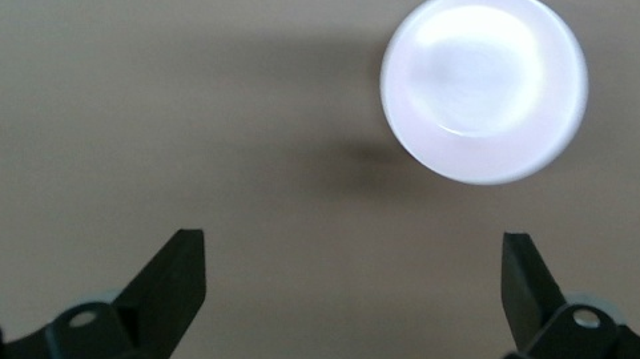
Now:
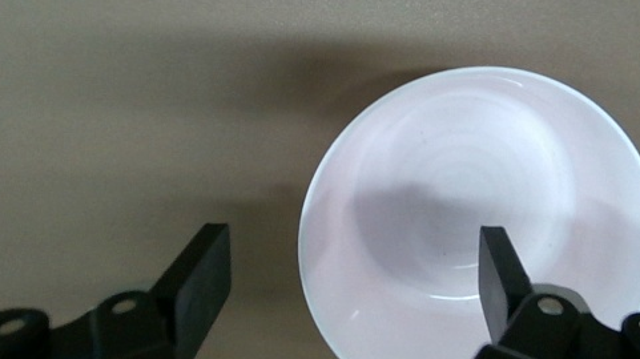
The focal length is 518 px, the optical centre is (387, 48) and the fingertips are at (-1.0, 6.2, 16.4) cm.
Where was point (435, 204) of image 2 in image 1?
[456, 78]
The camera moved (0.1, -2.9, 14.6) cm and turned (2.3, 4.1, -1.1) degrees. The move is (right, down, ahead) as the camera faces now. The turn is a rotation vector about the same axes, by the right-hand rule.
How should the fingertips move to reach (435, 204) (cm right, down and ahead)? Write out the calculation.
Match in image 1: (456, 78)
Lens distortion: small
With the camera's turn undone = (456, 78) rotated by (-2.3, -4.1, 1.1) degrees = (418, 100)
Parallax in y = 100 - 204 = -104 px
Pixels from centre = 100 - 48 = 52 px
Depth = (focal length * move down - pixels from centre * move ahead) / parallax = (518 * (-2.9) - 52 * 14.6) / (-104) = (-1502.2 - 759.2) / (-104) = -2261.4 / (-104) = 21.7 cm
Right of the camera = (x - centre x) * depth / focal length = (435 - 387) * 21.7 / 518 = 2.0 cm
Down from the camera = (y - centre y) * depth / focal length = (204 - 48) * 21.7 / 518 = 6.5 cm
Offset = (right, down, depth) - fingertips = (2.0, 6.5, 21.7) - (-1.0, 6.2, 16.4) = (3.0, 0.3, 5.3) cm
Between the fingers? no
